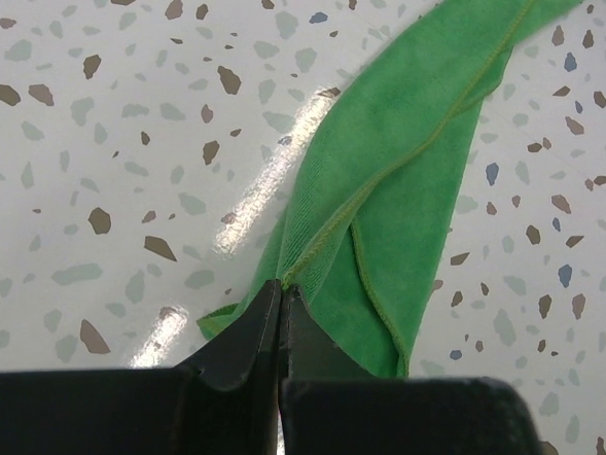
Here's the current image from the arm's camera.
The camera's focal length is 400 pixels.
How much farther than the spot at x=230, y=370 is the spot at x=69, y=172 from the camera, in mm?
~207mm
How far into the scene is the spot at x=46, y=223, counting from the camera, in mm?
~274mm
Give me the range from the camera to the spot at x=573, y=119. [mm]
~346mm
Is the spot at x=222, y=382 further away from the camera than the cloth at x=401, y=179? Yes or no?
no
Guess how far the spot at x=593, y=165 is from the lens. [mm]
~343mm
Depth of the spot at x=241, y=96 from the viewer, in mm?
~306mm
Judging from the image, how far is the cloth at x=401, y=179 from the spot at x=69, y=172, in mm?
~242mm
